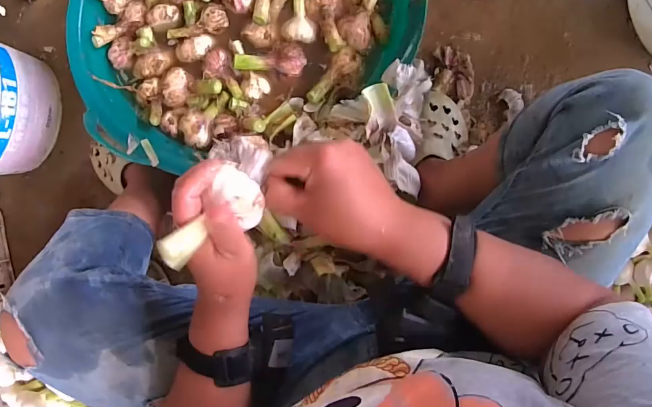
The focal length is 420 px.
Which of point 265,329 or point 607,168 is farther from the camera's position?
point 265,329

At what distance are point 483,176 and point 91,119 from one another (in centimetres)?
53.3

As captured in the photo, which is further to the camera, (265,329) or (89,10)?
(89,10)

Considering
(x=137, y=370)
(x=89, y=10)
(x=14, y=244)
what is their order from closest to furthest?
(x=137, y=370), (x=89, y=10), (x=14, y=244)

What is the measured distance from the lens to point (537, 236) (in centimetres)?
36.3

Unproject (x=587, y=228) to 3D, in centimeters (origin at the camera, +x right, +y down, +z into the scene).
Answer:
(23.2, 3.2, 31.7)

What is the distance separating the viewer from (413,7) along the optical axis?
511 millimetres

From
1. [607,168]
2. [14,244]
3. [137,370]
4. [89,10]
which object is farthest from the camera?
[14,244]

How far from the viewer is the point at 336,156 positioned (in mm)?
297

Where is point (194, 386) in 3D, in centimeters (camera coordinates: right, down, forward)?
(-10.9, 16.8, 33.4)

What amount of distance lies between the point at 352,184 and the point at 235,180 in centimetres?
8.8

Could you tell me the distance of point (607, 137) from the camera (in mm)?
291

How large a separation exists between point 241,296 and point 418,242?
145 mm

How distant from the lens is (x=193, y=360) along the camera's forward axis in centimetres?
33.7

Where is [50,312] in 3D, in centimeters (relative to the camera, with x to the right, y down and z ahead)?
(-25.3, 11.6, 32.5)

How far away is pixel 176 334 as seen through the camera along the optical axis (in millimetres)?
385

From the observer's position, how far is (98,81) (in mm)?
551

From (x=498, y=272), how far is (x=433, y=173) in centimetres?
28.1

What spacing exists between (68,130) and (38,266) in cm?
45.3

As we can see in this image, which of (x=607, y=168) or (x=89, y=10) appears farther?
(x=89, y=10)

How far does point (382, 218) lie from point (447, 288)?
76mm

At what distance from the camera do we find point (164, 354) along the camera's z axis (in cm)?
37.0

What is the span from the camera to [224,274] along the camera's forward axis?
0.31 m
